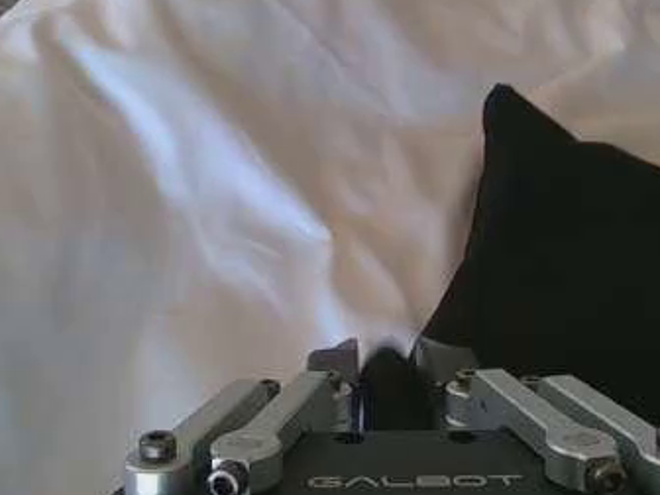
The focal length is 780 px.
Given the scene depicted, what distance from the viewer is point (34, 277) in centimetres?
25.1

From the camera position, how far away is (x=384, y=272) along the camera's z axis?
314 mm

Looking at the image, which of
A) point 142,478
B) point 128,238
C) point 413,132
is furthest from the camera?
point 413,132

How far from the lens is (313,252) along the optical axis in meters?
0.31

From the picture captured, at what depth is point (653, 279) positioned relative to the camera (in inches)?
11.67

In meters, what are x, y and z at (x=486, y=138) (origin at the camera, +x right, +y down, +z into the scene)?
(0.071, -0.050, 0.346)

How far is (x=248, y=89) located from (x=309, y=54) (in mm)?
43

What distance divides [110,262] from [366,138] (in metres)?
0.14

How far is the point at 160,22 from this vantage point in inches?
12.55

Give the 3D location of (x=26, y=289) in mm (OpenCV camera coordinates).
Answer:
(-96, 13, 248)

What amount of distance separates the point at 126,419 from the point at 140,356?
0.073 ft

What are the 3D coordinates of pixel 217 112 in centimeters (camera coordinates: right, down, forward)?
(-4.6, -5.5, 31.3)

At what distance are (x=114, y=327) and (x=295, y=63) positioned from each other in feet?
0.51

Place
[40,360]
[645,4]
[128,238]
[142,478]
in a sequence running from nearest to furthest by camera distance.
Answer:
[142,478]
[40,360]
[128,238]
[645,4]

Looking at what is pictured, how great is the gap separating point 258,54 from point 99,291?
13.6cm

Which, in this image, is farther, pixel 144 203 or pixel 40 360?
pixel 144 203

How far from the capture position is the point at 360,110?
1.211 ft

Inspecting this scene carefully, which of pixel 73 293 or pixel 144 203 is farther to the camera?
pixel 144 203

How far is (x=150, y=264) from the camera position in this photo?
0.28 m

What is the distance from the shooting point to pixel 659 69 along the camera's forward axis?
1.395ft

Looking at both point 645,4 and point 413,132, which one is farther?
point 645,4

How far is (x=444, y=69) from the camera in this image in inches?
15.64

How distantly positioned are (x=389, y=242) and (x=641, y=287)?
0.330 feet
